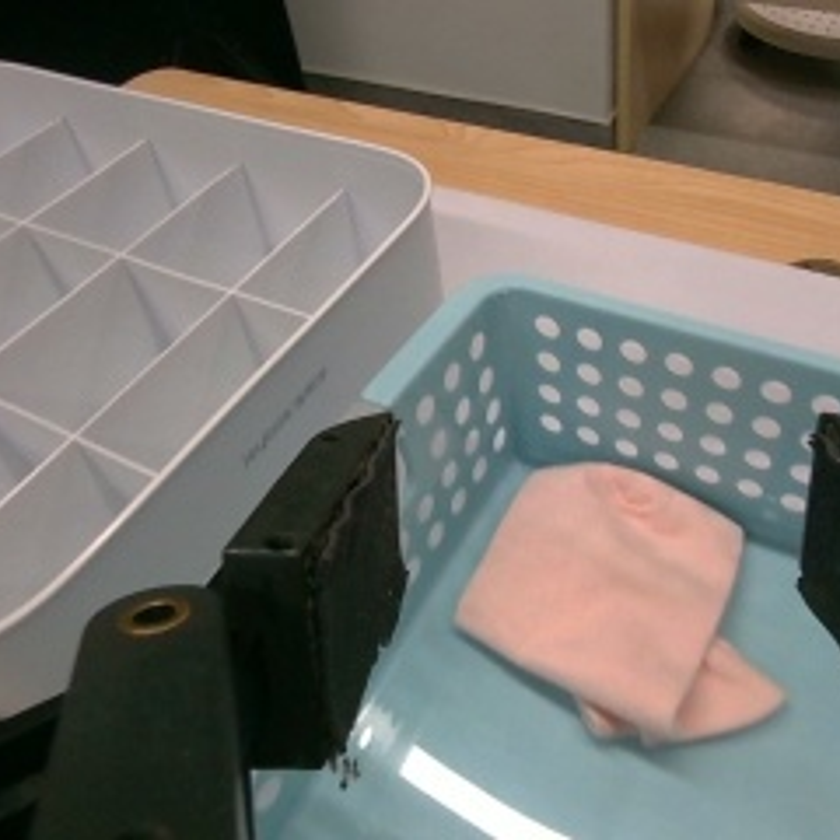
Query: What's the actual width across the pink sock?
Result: 4.0 in
